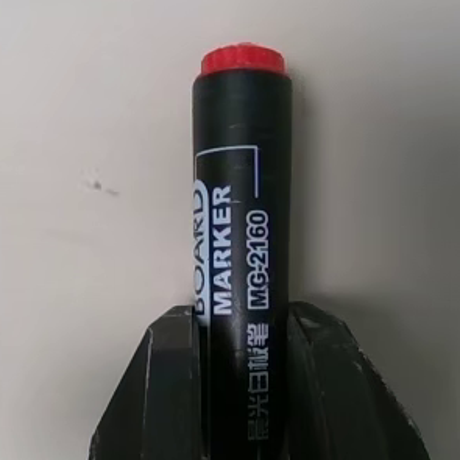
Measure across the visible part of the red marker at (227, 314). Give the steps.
True size ≈ 1.8 cm
Endpoints: (194, 314), (287, 314)
Size in the image = 287 − 194 = 93 px
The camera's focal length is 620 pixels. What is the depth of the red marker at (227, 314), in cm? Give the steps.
Distance from the camera = focal length × true size / size in the image = 620 × 1.8 / 93 = 12.0 cm
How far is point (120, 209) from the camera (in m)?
0.13
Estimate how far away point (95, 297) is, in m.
0.13
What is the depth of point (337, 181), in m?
0.13
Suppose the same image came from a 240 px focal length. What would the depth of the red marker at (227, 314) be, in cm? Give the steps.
Distance from the camera = focal length × true size / size in the image = 240 × 1.8 / 93 = 4.6 cm
